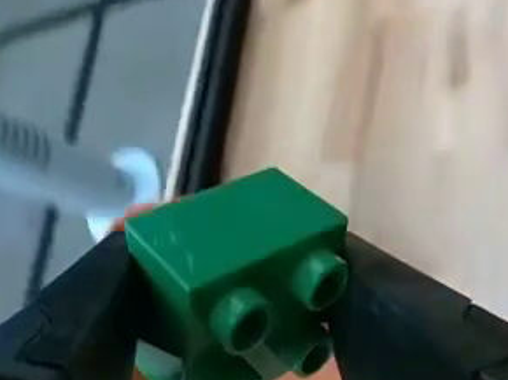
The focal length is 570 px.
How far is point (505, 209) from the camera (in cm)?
26.1
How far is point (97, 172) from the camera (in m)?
1.56
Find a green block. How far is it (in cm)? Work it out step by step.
Pixel: (242, 284)
Edges: (155, 305), (344, 289)
Size in the image = sqrt((344 - 155)^2 + (305 - 289)^2) = 190 px
True size ≈ 3.0 cm
Depth = focal length * true size / size in the image = 570 * 3.0 / 190 = 9.0 cm
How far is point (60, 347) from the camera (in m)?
0.06
